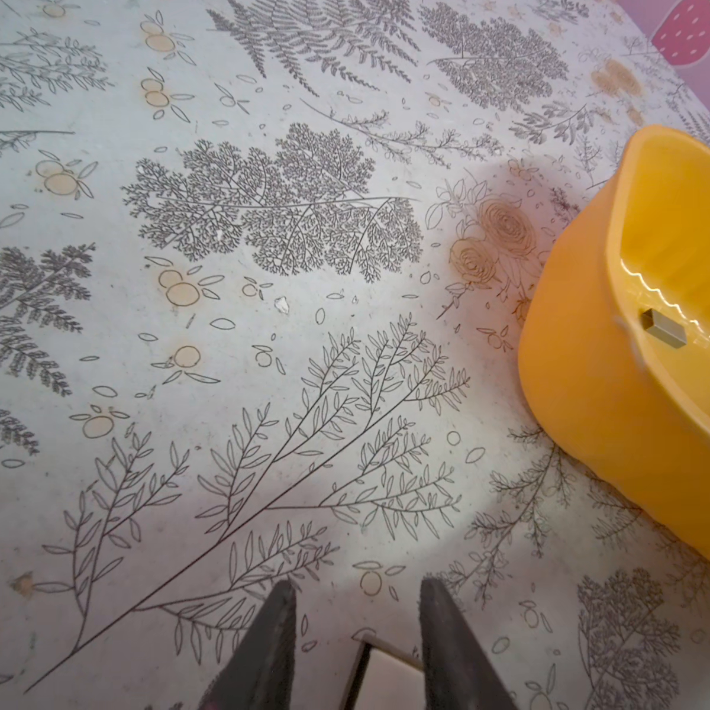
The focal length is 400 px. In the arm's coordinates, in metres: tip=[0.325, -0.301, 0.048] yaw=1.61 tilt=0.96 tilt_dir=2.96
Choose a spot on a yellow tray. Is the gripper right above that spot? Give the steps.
Yellow tray: pixel (610, 431)
Going straight down, the gripper lands at: (321, 598)
Gap right in the image ≈ 0.097 m
Gap up in the image ≈ 0.049 m
Image right, in the arm's axes = (cos(yaw), sin(yaw)) = (cos(1.61), sin(1.61)) = (-0.039, 0.999)
Image up, in the arm's axes = (-sin(yaw), cos(yaw)) = (-0.999, -0.039)
Move = gap right × image right + gap up × image up = 0.097 × (-0.039, 0.999) + 0.049 × (-0.999, -0.039) = (-0.053, 0.095) m
Target = tip + move = (0.325, -0.301) + (-0.053, 0.095) = (0.272, -0.206) m
Distance to move = √((-0.053)² + 0.095²) = 0.109 m
Lined up (within 0.02 m)? 0.109 ≥ 0.02, so no
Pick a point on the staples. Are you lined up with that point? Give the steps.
Staples: pixel (664, 329)
Going straight down, the gripper lands at: (321, 598)
Gap right in the image ≈ 0.189 m
Gap up in the image ≈ 0.122 m
Image right, in the arm's axes = (cos(yaw), sin(yaw)) = (cos(1.61), sin(1.61)) = (-0.039, 0.999)
Image up, in the arm's axes = (-sin(yaw), cos(yaw)) = (-0.999, -0.039)
Move = gap right × image right + gap up × image up = 0.189 × (-0.039, 0.999) + 0.122 × (-0.999, -0.039) = (-0.129, 0.184) m
Target = tip + move = (0.325, -0.301) + (-0.129, 0.184) = (0.196, -0.117) m
Distance to move = √((-0.129)² + 0.184²) = 0.225 m
Lined up (within 0.02 m)? 0.225 ≥ 0.02, so no
